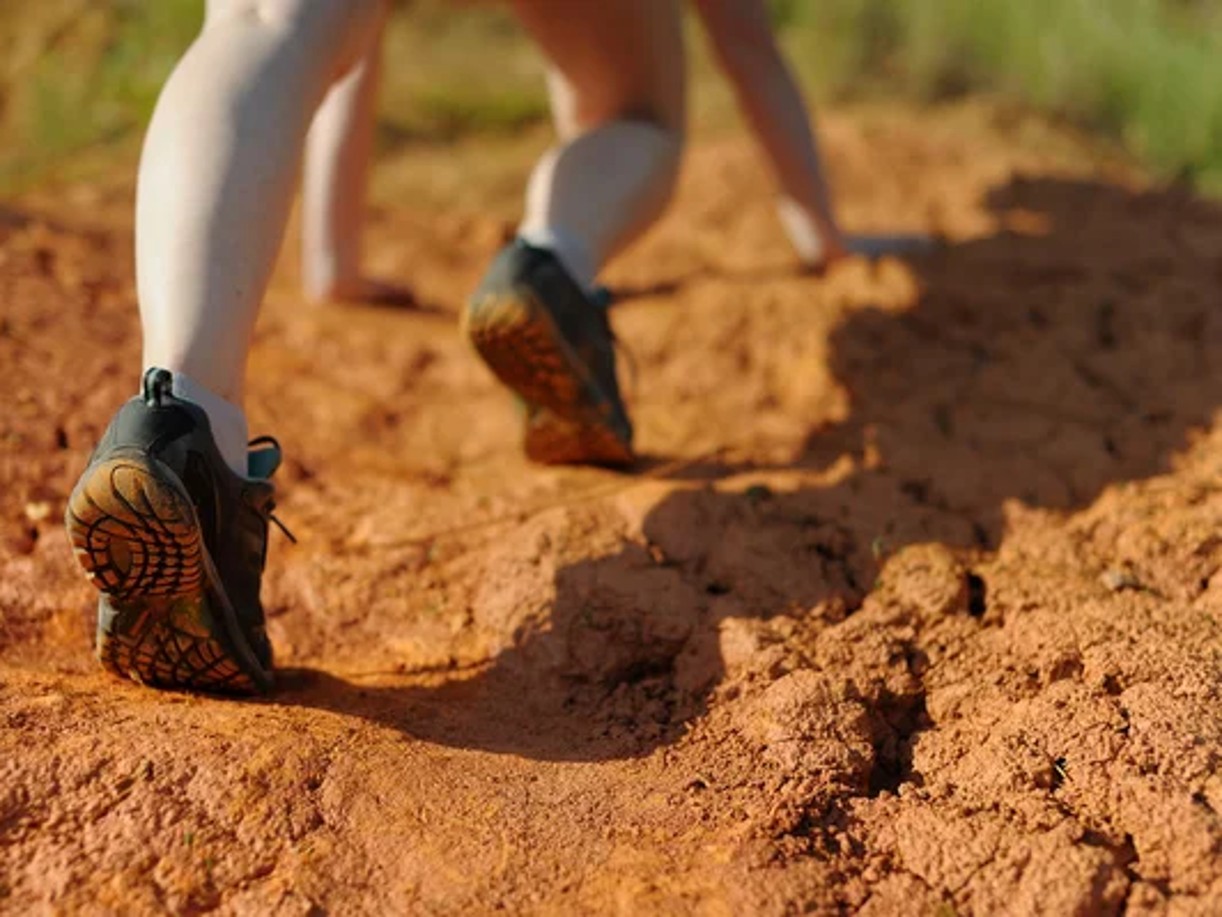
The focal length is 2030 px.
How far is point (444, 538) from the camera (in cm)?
155.9
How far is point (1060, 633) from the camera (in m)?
1.371
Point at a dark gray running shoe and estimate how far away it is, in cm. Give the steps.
Pixel: (175, 548)
Edges: (145, 373), (200, 688)
Size in pixels = sqrt((200 - 145)**2 + (688 - 373)**2) = 320 px
True size ~ 20.0 cm
Depth = focal length * true size / size in pixels = 2030 * 20.0 / 320 = 126.9 cm
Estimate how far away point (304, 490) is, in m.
1.652
